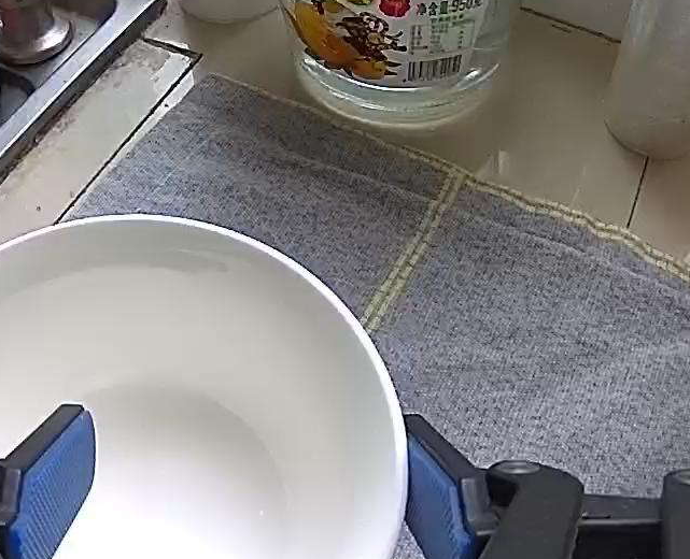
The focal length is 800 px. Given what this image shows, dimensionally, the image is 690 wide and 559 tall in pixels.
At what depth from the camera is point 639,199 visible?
308mm

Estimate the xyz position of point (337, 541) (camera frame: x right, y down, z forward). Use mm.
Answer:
(-1, 45, 132)

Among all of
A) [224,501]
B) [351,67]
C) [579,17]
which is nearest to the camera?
[224,501]

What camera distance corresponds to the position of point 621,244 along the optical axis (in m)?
0.287

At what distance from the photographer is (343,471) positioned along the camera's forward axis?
13.7cm

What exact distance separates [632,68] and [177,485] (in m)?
0.243

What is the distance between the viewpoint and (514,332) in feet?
0.883

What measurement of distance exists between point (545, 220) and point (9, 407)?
209 mm

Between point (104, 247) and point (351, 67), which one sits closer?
point (104, 247)

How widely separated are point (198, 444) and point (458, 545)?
75 mm

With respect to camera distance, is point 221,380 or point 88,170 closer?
point 221,380

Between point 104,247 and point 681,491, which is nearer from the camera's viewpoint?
point 681,491

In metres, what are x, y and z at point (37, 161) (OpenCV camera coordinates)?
(-0.128, -0.049, 0.315)

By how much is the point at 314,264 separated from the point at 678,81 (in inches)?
6.26

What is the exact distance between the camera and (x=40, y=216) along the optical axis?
297 millimetres

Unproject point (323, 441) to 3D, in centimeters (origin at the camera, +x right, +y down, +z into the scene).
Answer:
(-0.4, 2.9, 14.3)

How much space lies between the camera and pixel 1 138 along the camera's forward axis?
0.313 meters

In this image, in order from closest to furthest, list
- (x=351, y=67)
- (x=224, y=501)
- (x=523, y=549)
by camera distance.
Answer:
(x=523, y=549) → (x=224, y=501) → (x=351, y=67)

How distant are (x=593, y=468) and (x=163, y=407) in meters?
0.145

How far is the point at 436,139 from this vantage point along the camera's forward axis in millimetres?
324

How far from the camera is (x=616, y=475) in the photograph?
23.9 cm

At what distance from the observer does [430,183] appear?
0.305m

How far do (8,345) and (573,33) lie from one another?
12.26 inches
